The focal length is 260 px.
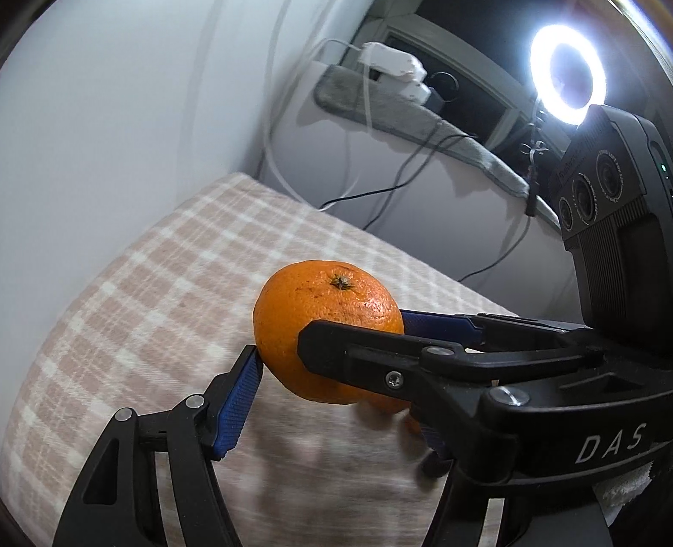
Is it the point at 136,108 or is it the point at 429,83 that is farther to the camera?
the point at 429,83

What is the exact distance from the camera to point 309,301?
10.2cm

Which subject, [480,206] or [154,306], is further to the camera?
[480,206]

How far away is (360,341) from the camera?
0.256 ft

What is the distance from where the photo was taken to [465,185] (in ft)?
1.411

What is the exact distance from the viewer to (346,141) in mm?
419

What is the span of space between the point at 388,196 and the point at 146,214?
403mm

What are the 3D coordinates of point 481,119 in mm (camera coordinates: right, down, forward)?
(728, -777, 1003)

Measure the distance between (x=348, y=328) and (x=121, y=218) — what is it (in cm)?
19.5

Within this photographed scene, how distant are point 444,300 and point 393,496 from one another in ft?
0.825

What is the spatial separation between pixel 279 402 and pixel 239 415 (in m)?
0.076

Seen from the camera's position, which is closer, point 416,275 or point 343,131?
point 416,275

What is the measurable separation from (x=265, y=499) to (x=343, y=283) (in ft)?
0.420

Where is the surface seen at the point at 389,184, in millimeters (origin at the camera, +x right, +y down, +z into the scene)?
(97, -164, 458)

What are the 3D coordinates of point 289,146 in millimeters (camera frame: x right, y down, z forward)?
(-85, -232, 437)

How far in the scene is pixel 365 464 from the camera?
140mm

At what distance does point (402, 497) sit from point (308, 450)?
0.255 feet

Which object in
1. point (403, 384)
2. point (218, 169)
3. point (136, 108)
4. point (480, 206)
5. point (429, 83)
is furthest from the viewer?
point (429, 83)

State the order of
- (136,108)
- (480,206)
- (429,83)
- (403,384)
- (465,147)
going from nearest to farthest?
(403,384) < (136,108) < (465,147) < (480,206) < (429,83)

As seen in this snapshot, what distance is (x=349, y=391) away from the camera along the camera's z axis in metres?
0.100

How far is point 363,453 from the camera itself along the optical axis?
145 millimetres

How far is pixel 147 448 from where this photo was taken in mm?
55

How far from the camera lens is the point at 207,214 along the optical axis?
0.813 feet
